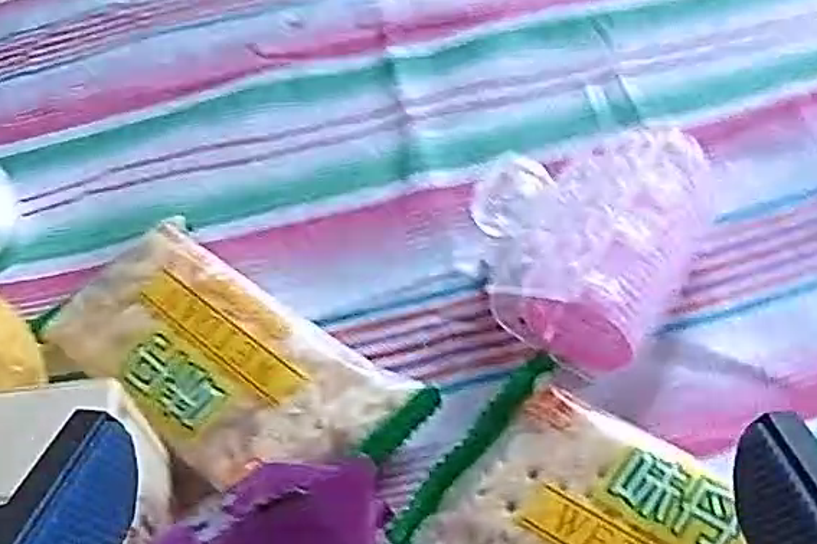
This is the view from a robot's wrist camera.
Q: Suppose a robot drags the pink wrapped cup a little to the left. Relative to the image, is that away from the centre or toward the centre?
A: toward the centre
Q: If the image were mistakenly rotated a full 360 degrees, which side of centre would the pink wrapped cup land on, left or right?
A: right
